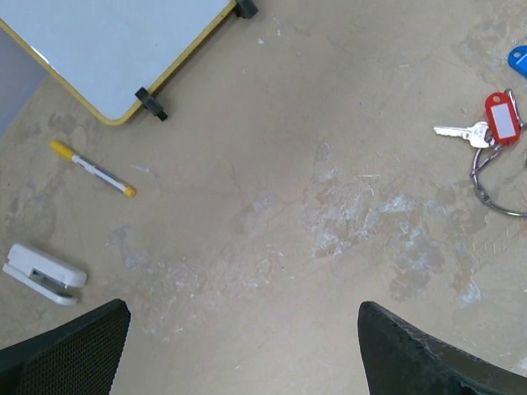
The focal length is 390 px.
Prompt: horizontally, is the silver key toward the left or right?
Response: Right.

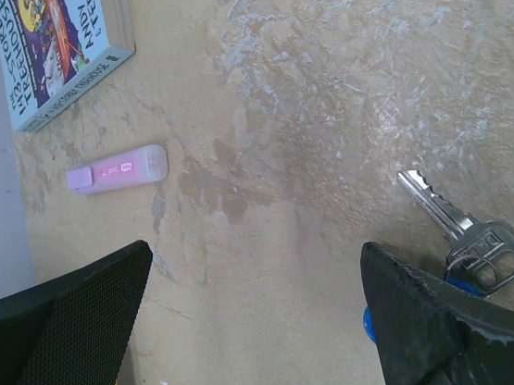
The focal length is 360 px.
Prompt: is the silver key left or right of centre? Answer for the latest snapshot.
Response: Right.

